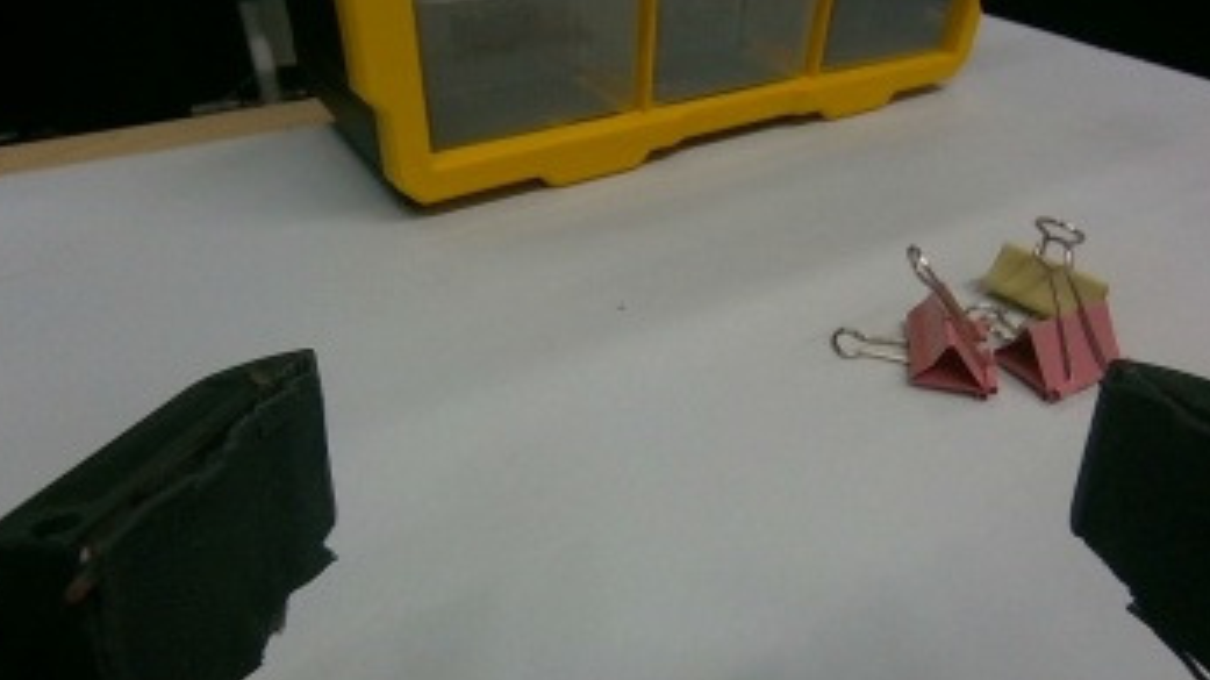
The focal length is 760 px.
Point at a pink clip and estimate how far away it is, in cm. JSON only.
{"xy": [1058, 353], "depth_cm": 26.3}
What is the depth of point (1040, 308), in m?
0.295
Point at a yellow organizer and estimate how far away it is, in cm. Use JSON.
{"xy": [552, 54], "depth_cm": 34.0}
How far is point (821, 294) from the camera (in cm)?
30.7
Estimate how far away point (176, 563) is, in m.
0.064
